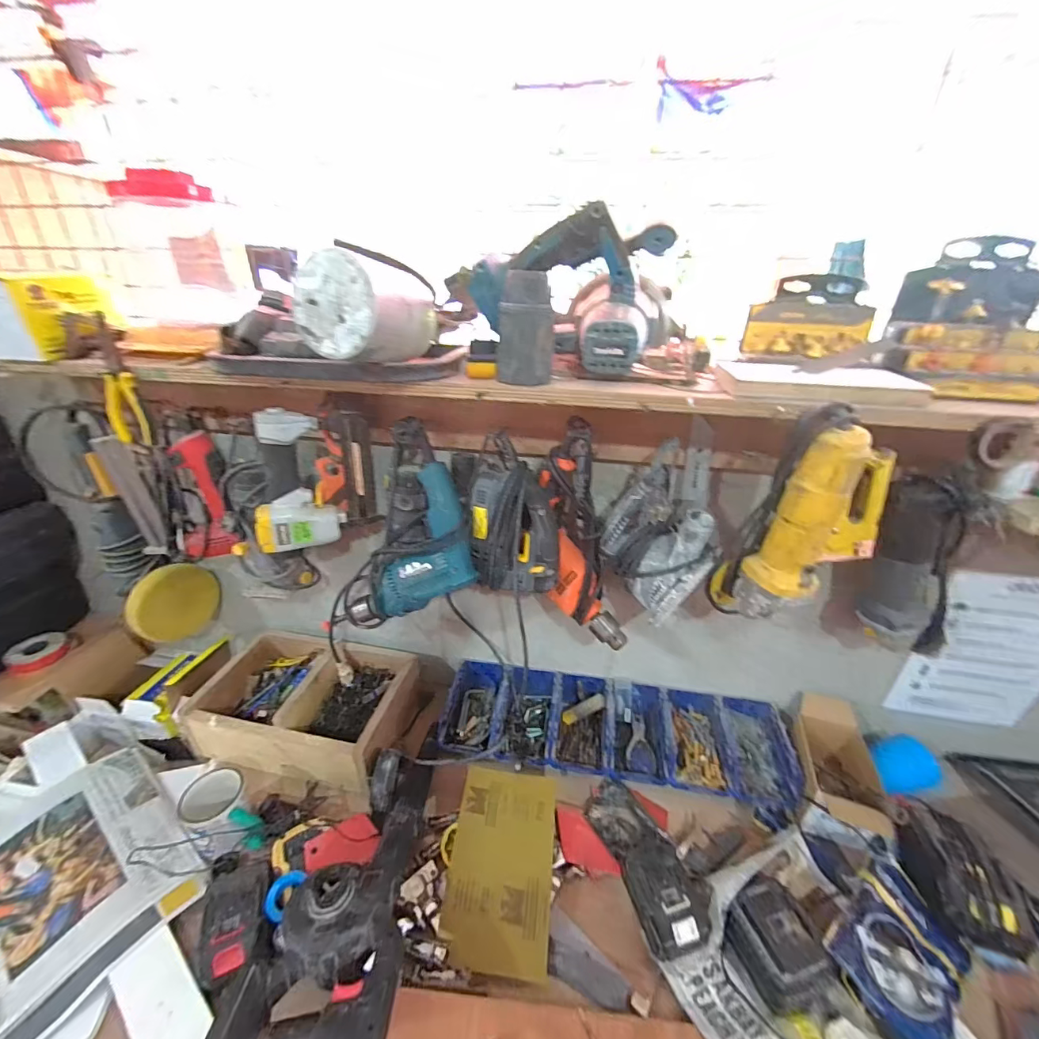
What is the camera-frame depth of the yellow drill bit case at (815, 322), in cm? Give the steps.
Opposite edges: (747, 317), (874, 317)
True size parallel to the image plane ≈ 16.6 cm
Size in the image = 874 − 747 = 127 px
Focal length ≈ 450 px
Depth = focal length × true size / size in the image = 450 × 16.6 / 127 = 58.8 cm
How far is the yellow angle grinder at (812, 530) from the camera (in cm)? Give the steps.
Opposite edges: (861, 425), (725, 613)
True size parallel to the image plane ≈ 30.2 cm
Size in the image = √((861 − 725)² + (613 − 425)²) = 232 px
Depth = focal length × true size / size in the image = 450 × 30.2 / 232 = 58.6 cm
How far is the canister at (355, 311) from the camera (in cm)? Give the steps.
Opposite edges: (291, 305), (436, 306)
True size parallel to the image plane ≈ 16.8 cm
Size in the image = √((436 − 291)² + (306 − 305)²) = 145 px
Depth = focal length × true size / size in the image = 450 × 16.8 / 145 = 52.1 cm
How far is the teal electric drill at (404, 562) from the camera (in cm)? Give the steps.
Opposite edges: (445, 465), (351, 625)
True size parallel to the image plane ≈ 28.4 cm
Size in the image = √((445 − 351)² + (625 − 465)²) = 186 px
Depth = focal length × true size / size in the image = 450 × 28.4 / 186 = 68.7 cm
